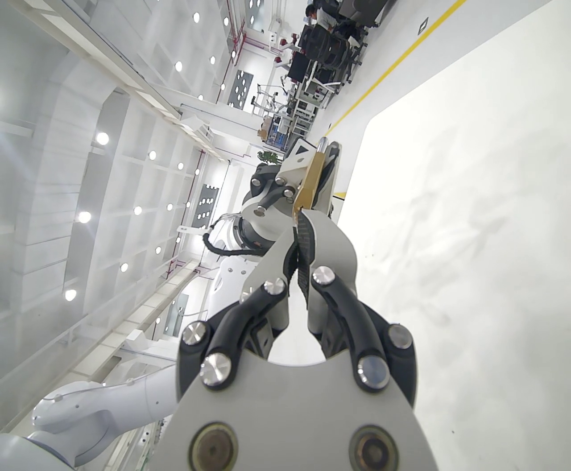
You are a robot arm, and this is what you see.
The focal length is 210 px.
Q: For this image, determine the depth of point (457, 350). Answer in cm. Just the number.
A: 20.6
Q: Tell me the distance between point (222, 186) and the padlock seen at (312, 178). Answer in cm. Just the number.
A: 689.8
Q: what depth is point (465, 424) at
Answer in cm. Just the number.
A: 17.3
